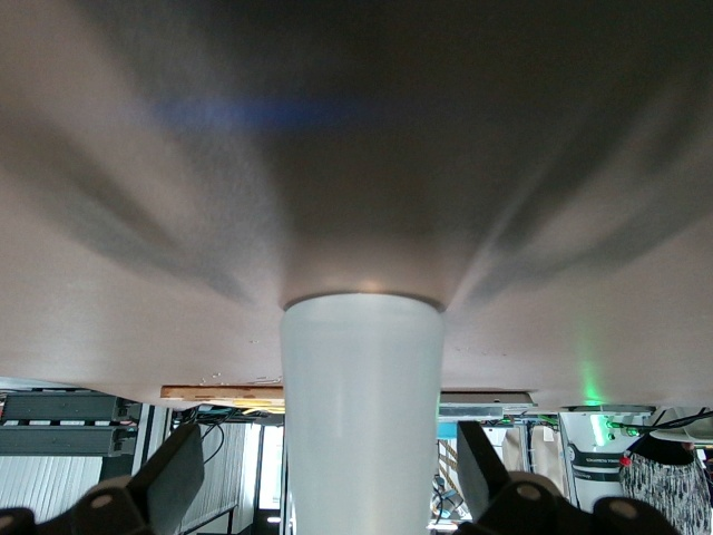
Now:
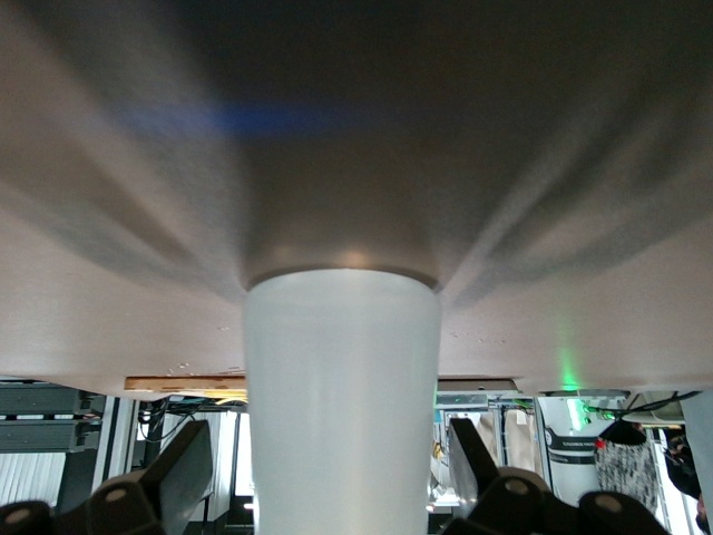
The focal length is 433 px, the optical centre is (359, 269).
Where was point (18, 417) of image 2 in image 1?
[61, 422]
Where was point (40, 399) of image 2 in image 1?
[82, 406]
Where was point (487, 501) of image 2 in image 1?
on the gripper
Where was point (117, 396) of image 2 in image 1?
[152, 404]
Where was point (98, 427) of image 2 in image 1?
[134, 433]
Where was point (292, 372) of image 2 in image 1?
[312, 377]
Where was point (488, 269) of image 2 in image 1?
[467, 296]
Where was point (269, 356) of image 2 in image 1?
[294, 364]
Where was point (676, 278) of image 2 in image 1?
[627, 302]
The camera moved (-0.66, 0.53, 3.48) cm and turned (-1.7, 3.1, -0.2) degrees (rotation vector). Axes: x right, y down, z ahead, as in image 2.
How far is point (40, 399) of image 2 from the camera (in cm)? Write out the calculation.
In image 1: (82, 406)
Lens distortion: small
Corrected for the turn = (82, 406) rotated by (1.7, -3.1, 0.2) degrees = (50, 396)
Disparity in x = 50 − 40 = 10 px
Pixels from centre = 50 − 359 = -309 px
Depth = (focal length × move right − pixels from centre × move ahead) ÷ disparity = (433 × (-0.66) − (-309) × 3.48) ÷ 10 = (-285.78 − (-1075.32)) ÷ 10 = 789.54 ÷ 10 = 79.0 cm
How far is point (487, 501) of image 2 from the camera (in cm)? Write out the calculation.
In image 1: it moves with the camera, so can't triangulate
Estimated depth ≈ 10.1 cm
